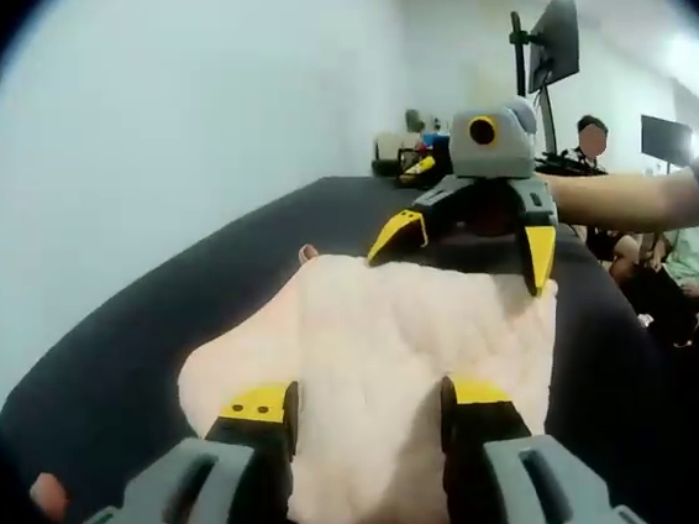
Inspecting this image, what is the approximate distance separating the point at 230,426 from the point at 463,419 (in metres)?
0.078

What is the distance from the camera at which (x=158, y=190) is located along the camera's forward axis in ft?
1.051

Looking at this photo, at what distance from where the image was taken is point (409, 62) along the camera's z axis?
1.355m

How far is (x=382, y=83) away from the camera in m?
1.042

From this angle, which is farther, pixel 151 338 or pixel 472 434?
pixel 151 338

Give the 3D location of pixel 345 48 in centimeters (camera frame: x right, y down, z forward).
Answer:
(-2.9, -75.3, 69.6)

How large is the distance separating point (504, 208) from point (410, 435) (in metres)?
0.195

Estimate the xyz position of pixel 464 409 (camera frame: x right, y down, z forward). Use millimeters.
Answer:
(41, 53, 76)

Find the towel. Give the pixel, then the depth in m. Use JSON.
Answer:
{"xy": [395, 378], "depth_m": 0.123}

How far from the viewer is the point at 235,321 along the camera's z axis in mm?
202

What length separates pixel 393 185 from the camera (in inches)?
22.35

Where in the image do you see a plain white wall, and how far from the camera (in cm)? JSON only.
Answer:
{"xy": [185, 94], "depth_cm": 30.5}

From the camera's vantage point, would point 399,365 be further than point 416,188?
No

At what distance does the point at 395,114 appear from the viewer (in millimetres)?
1265

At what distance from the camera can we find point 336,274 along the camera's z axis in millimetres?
199

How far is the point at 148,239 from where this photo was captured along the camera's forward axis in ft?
1.048

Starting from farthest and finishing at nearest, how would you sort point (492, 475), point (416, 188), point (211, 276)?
point (416, 188) > point (211, 276) > point (492, 475)

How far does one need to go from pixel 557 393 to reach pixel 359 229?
29.9 centimetres

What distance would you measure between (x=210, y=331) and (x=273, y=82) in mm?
559

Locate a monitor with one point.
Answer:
(553, 38)

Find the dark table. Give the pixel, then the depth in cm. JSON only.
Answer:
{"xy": [148, 304], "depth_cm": 22.6}
